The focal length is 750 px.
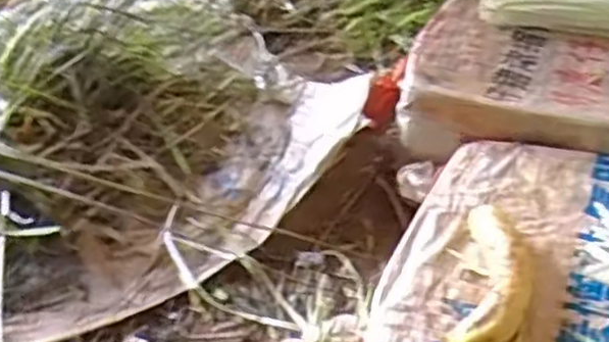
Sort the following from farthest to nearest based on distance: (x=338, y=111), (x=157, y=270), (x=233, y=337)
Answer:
(x=338, y=111), (x=157, y=270), (x=233, y=337)

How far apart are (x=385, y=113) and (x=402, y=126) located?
15.5cm

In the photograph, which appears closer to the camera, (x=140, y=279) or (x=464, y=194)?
(x=464, y=194)

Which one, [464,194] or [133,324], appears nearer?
[464,194]

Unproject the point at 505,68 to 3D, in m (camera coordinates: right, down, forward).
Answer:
(0.269, -0.136, 0.996)

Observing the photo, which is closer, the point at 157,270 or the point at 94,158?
the point at 157,270

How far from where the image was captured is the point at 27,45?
49.09 inches

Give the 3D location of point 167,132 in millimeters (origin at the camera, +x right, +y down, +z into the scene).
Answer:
(-216, -61, 1199)

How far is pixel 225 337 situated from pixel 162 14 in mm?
865

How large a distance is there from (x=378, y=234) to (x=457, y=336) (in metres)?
0.344

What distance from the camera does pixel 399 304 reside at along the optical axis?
0.723 m

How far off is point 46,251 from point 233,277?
270mm

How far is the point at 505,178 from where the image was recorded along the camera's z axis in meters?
0.850

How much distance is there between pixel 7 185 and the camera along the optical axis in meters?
1.066

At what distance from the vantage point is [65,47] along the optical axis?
1234 millimetres

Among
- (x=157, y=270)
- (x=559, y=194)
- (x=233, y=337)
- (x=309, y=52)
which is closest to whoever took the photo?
(x=559, y=194)

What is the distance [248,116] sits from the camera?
1.263 meters

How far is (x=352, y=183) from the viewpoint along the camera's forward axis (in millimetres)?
1139

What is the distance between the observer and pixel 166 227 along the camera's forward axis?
103.7 centimetres

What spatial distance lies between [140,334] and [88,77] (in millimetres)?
477

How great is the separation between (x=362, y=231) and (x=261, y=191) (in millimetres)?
185

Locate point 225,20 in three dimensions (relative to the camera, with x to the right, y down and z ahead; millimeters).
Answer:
(-159, -304, 1542)

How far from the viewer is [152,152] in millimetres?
1173
